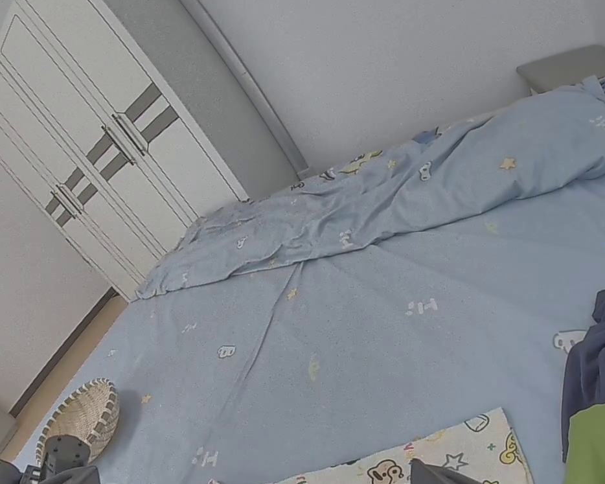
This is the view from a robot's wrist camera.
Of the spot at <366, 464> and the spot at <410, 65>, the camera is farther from the spot at <410, 65>.
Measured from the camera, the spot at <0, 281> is 238 cm away.
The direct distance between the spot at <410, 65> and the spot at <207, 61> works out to 93 cm.
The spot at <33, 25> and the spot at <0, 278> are 244 cm apart.
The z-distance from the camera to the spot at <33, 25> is 113 cm.
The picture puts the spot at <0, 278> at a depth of 238 cm.
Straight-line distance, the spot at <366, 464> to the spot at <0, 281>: 355 cm.
